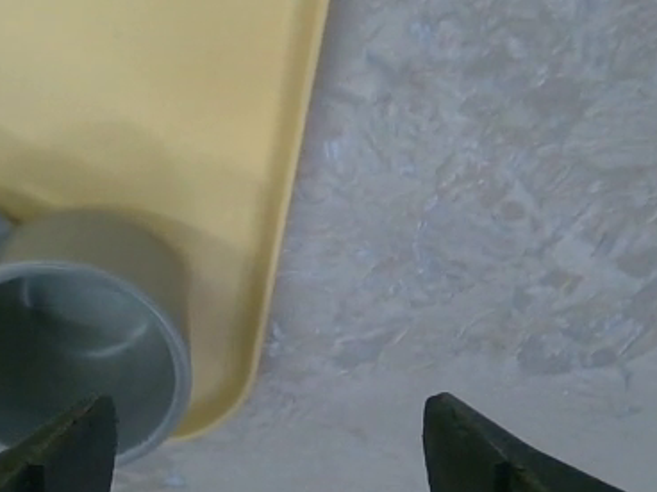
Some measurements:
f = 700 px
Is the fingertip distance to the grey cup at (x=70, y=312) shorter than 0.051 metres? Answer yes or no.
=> no
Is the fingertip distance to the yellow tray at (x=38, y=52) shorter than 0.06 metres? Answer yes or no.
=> no
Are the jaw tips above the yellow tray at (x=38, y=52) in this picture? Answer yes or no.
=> no
